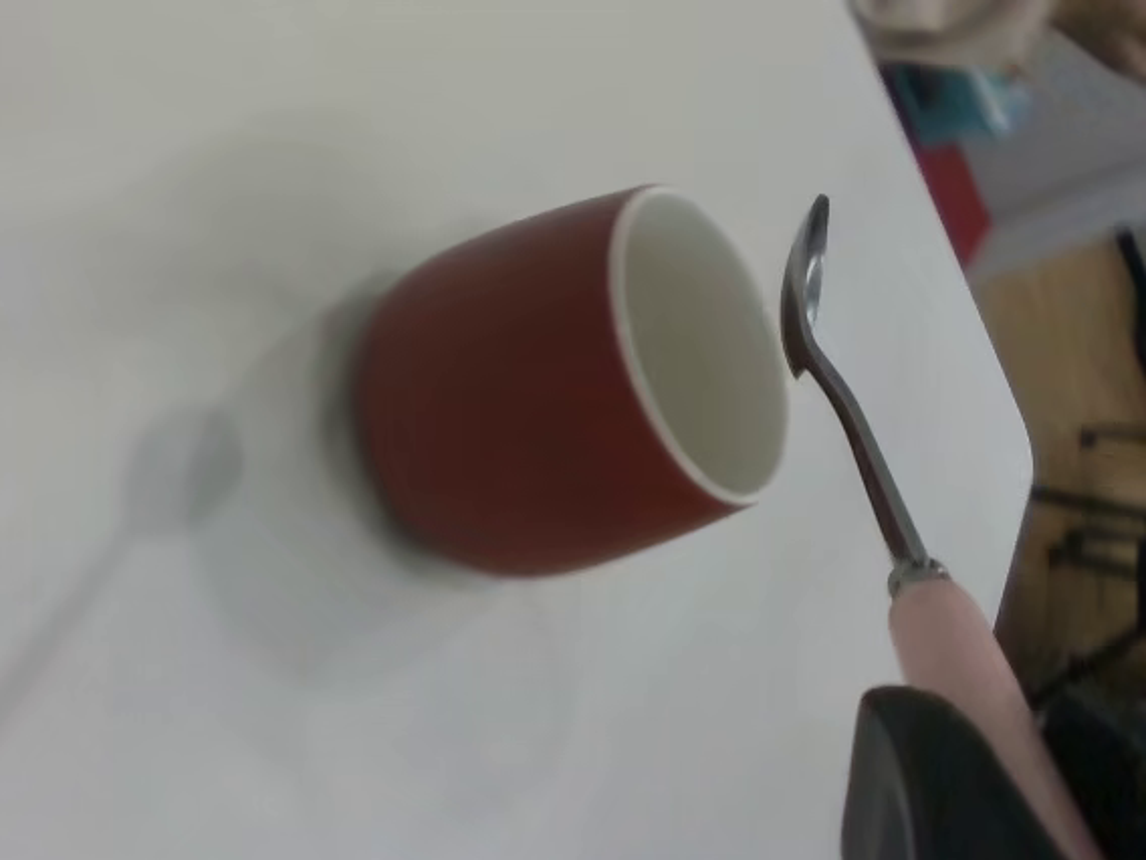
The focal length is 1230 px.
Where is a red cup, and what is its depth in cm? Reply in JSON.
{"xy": [574, 374], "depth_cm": 26.9}
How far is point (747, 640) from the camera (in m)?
0.460
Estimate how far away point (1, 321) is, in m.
0.255
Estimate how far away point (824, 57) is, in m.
0.686
